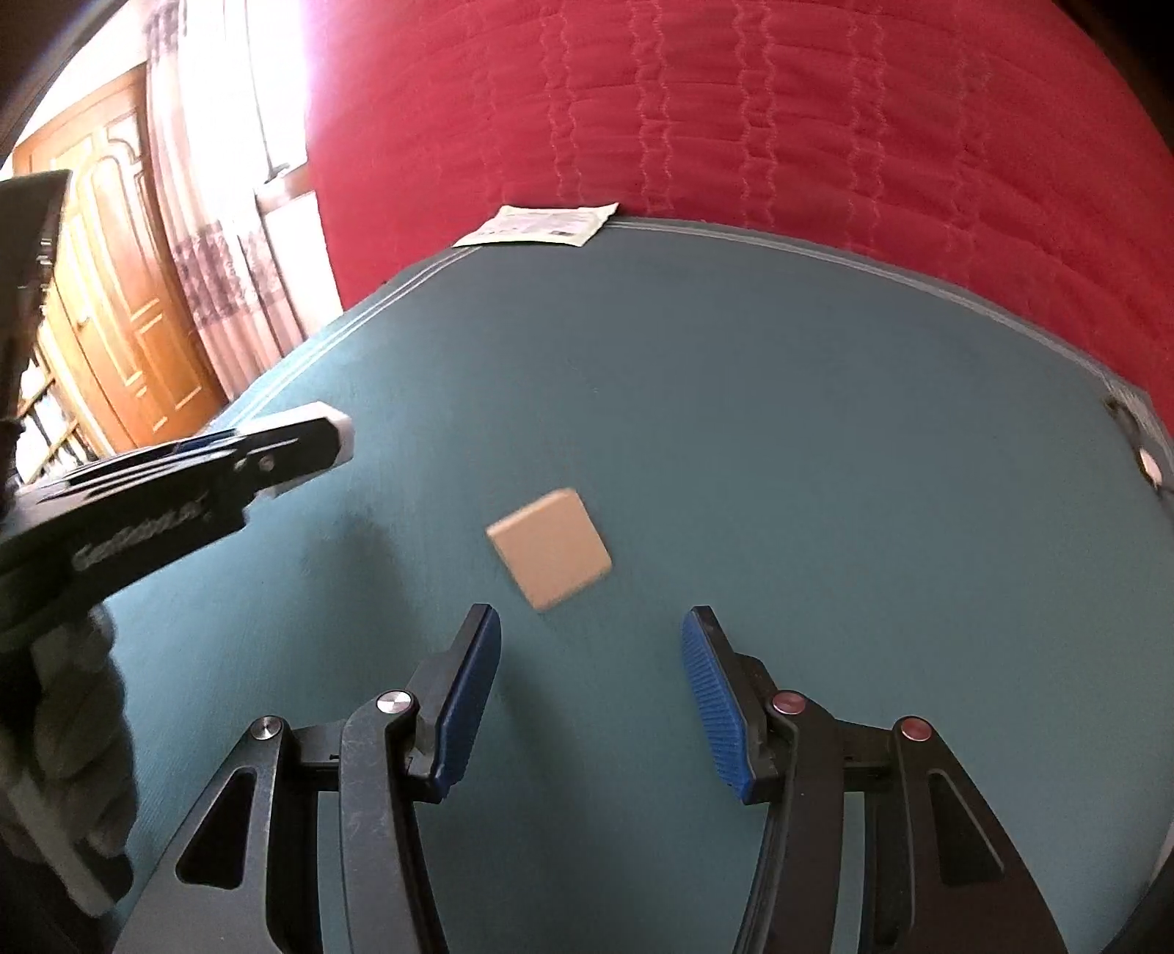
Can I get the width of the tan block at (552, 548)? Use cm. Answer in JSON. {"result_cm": 2.9}
